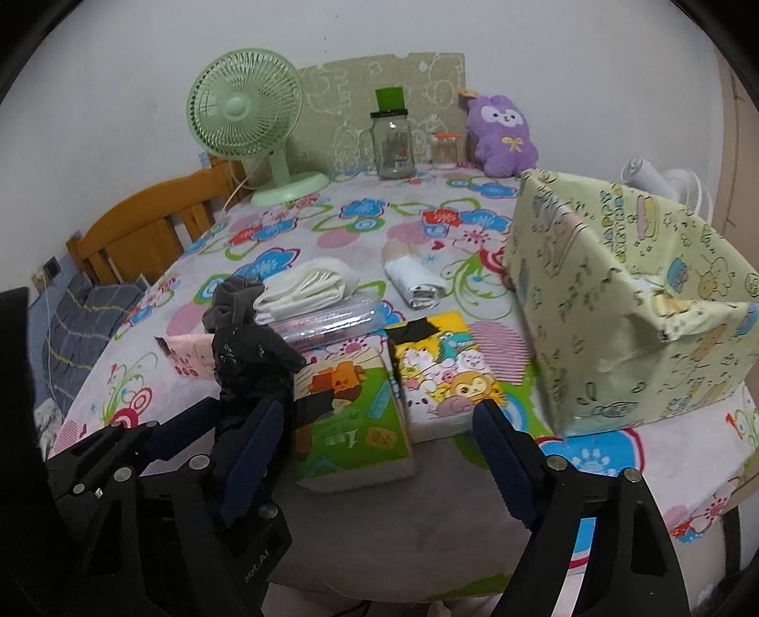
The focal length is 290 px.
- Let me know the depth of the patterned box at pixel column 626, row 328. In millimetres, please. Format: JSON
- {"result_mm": 73}
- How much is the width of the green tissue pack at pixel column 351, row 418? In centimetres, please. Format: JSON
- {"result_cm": 5.4}
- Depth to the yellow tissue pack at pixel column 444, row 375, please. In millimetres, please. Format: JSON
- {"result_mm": 148}
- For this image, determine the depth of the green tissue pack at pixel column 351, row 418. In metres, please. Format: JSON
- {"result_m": 0.134}
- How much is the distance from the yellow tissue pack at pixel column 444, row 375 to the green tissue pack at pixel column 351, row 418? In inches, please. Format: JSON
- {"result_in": 2.1}
